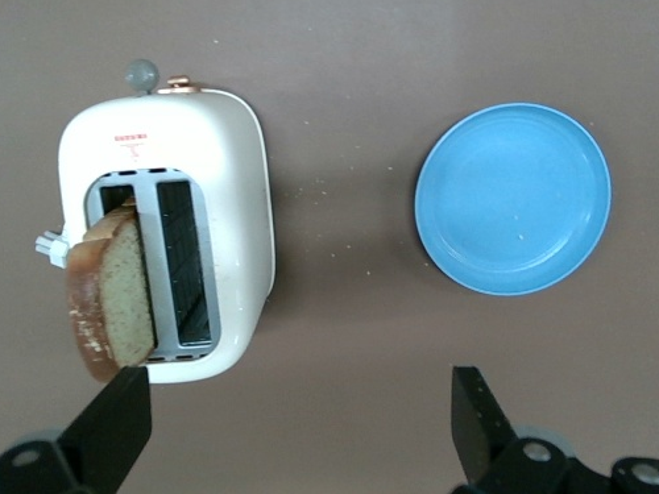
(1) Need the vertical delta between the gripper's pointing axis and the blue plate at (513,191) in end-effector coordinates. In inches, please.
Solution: 0.8 up
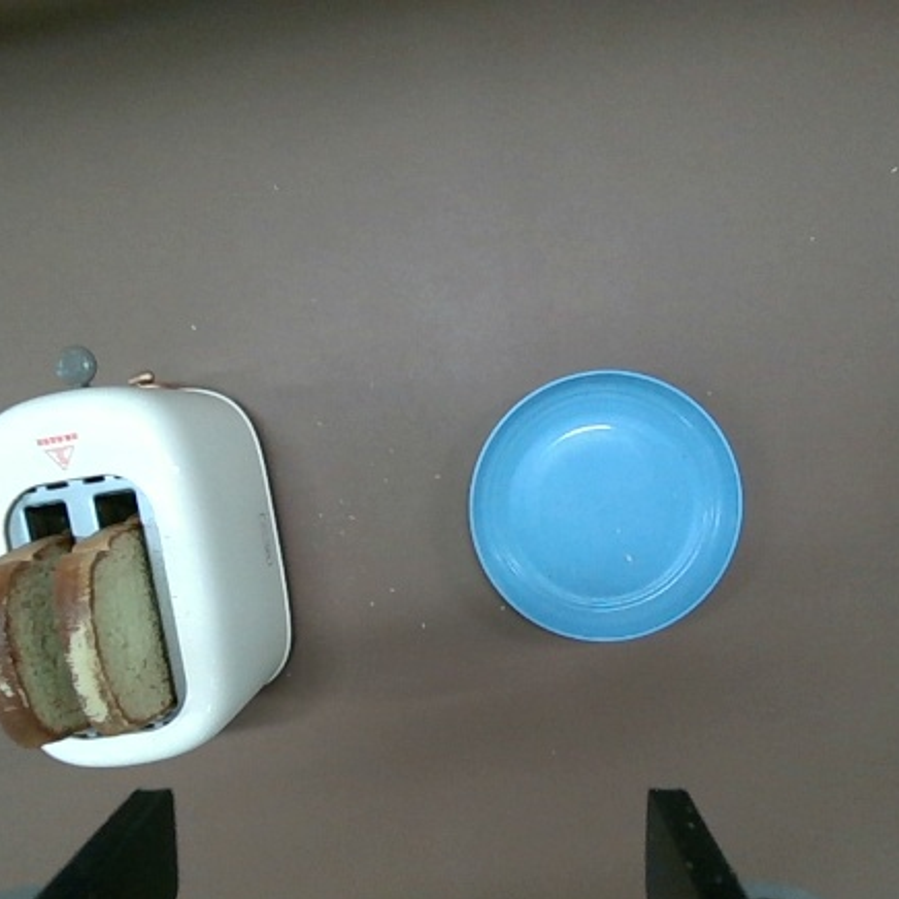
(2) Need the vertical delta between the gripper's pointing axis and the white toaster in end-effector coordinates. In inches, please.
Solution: 2.5 up
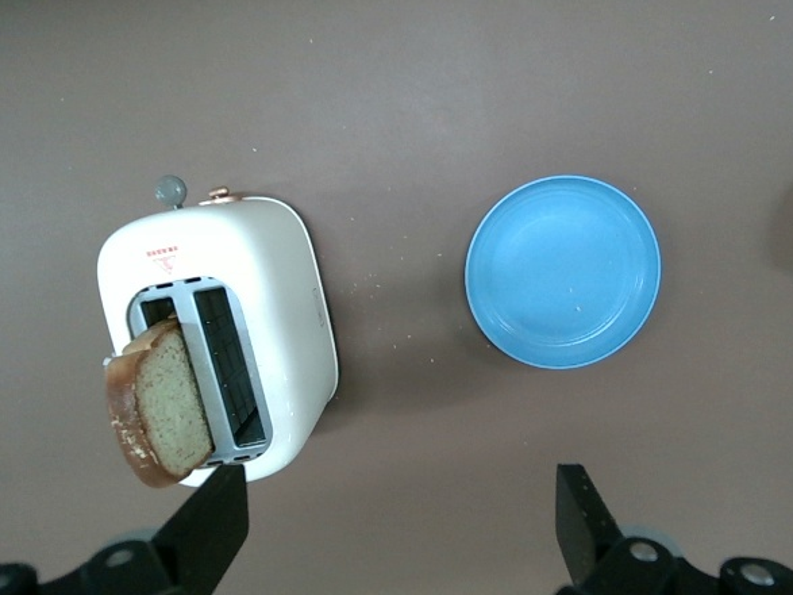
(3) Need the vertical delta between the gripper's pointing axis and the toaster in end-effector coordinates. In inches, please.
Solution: 2.0 up
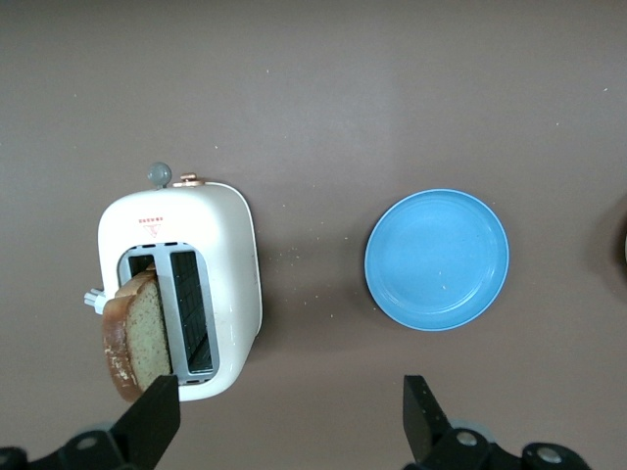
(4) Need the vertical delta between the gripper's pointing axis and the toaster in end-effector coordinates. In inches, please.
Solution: 2.1 up
